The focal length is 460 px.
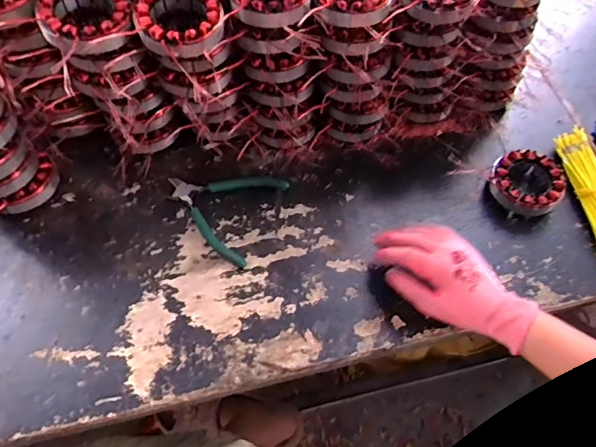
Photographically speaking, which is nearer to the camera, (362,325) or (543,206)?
(362,325)

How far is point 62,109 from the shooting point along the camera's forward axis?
22.09 inches

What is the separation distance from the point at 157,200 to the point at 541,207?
46.7cm

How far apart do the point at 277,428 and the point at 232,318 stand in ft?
1.127

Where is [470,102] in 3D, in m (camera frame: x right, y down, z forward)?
(0.228, -0.159, 0.591)

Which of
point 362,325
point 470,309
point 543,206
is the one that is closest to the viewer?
point 470,309

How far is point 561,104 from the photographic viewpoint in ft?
2.040

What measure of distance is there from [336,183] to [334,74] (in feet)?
0.444

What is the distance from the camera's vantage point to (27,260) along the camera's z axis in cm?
53.0

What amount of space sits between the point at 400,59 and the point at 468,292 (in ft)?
0.957

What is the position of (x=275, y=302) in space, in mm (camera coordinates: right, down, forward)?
(-24, 86, 501)

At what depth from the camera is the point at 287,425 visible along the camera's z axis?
0.751m

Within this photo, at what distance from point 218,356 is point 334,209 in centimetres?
21.9

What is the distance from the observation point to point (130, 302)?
1.648 ft

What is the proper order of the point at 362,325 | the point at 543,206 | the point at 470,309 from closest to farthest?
the point at 470,309, the point at 362,325, the point at 543,206

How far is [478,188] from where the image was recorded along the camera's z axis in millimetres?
573

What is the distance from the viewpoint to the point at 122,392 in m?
0.455

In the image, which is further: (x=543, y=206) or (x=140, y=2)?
(x=543, y=206)

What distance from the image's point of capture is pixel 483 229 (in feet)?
1.796

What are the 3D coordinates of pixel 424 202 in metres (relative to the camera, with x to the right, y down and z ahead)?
(0.158, -0.026, 0.562)

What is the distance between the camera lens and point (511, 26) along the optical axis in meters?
0.519

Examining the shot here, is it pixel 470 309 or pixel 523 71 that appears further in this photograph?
pixel 523 71

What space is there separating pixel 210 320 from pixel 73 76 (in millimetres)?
300
